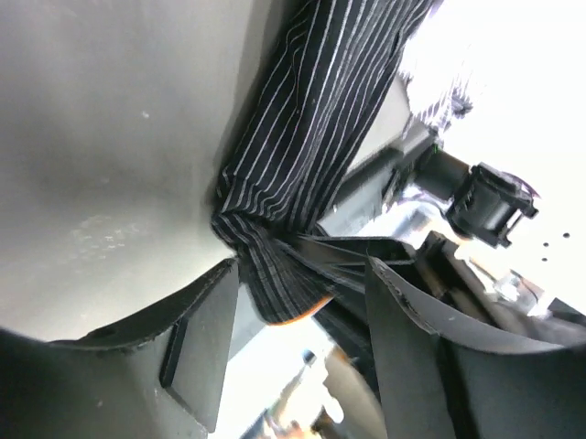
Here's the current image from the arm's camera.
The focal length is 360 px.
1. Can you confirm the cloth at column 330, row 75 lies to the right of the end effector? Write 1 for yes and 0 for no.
1
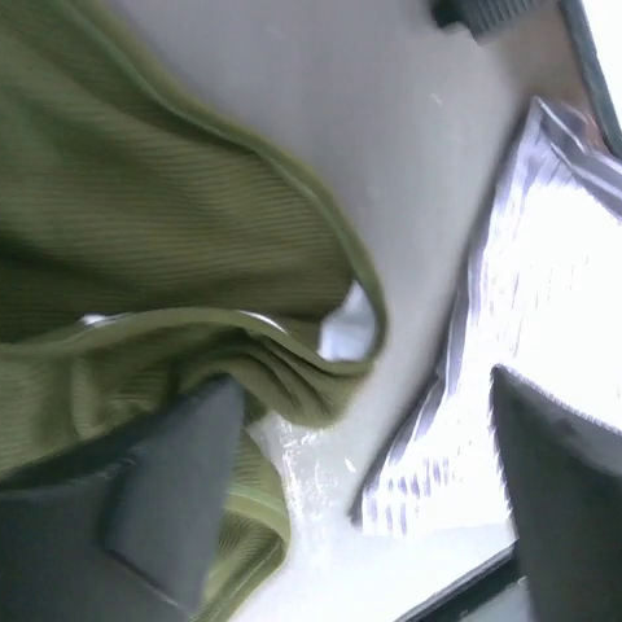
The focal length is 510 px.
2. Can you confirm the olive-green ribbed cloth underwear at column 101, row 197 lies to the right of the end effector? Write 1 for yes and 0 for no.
0
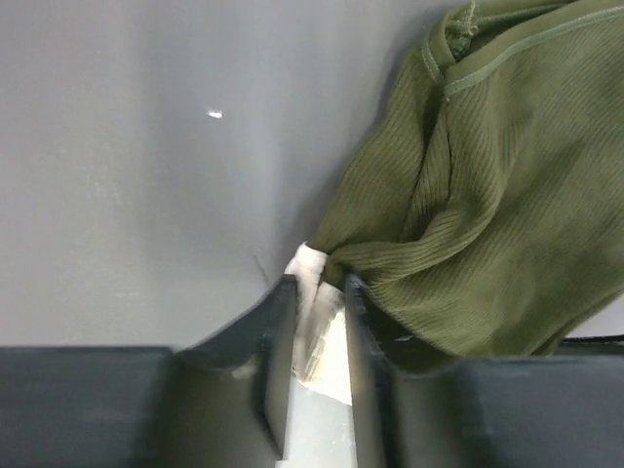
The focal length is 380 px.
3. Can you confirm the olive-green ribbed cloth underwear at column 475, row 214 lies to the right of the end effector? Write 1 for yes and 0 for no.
1
